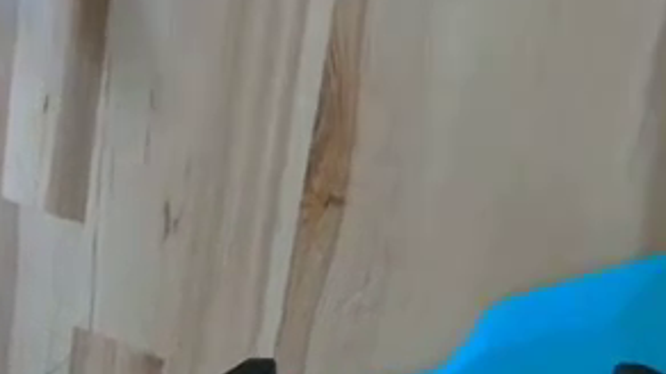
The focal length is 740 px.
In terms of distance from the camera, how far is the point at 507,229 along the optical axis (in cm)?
20.7

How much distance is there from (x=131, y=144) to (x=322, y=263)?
0.279 ft

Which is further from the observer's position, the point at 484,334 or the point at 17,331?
the point at 17,331

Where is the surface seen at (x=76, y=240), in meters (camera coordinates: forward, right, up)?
(0.281, -0.096, -0.021)

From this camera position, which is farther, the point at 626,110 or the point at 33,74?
the point at 33,74

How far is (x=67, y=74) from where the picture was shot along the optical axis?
28.1cm

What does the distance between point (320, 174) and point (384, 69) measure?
0.04 metres

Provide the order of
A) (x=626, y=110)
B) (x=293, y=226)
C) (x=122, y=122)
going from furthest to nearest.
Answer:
1. (x=122, y=122)
2. (x=293, y=226)
3. (x=626, y=110)

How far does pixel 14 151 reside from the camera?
29.4 centimetres

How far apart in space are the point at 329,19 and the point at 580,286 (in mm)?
109

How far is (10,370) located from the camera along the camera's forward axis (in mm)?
300

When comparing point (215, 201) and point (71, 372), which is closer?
point (215, 201)

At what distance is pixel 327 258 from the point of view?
234 millimetres

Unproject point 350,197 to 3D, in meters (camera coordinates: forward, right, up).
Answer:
(0.229, 0.005, -0.004)

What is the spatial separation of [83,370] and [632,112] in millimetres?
216

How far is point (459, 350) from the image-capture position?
212mm

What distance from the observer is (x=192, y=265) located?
25.7 cm

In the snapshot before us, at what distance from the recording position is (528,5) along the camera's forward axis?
0.20m

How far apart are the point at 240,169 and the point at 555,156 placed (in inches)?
4.02

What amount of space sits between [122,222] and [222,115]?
0.189ft

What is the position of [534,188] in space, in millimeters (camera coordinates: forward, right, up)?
(204, 56, 0)

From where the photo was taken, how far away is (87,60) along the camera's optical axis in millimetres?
276

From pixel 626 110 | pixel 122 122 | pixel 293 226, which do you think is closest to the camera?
pixel 626 110
